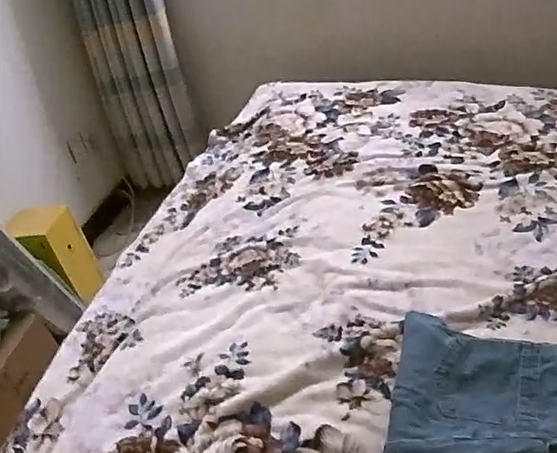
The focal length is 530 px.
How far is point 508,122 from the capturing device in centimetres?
142.5

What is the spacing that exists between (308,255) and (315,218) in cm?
12.5

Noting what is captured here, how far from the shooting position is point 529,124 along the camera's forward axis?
1402mm

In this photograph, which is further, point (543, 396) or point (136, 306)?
point (136, 306)

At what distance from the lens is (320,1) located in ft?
6.299

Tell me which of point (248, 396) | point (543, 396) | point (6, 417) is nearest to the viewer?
point (543, 396)

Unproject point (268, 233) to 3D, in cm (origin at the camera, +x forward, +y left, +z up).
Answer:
(122.3, 2.2, -1.5)

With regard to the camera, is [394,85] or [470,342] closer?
[470,342]

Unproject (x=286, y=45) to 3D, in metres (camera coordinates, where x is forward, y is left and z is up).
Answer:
(2.079, -0.005, 0.725)

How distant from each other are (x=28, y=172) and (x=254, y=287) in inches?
57.35

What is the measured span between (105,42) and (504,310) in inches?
76.99

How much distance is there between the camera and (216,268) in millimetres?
1169

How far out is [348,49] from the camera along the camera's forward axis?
6.552 feet

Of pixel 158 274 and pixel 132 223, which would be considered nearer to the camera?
pixel 158 274

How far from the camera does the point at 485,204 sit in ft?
3.778

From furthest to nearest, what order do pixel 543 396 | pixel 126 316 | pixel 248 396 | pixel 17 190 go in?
pixel 17 190 → pixel 126 316 → pixel 248 396 → pixel 543 396

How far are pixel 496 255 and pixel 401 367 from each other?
1.352 feet

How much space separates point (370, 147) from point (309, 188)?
229 millimetres

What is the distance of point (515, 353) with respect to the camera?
71.6 centimetres

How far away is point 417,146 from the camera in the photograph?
1.397 metres

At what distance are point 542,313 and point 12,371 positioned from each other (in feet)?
5.102

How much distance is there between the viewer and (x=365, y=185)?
129.4cm

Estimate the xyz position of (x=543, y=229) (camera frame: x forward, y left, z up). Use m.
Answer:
(1.054, -0.559, 0.009)
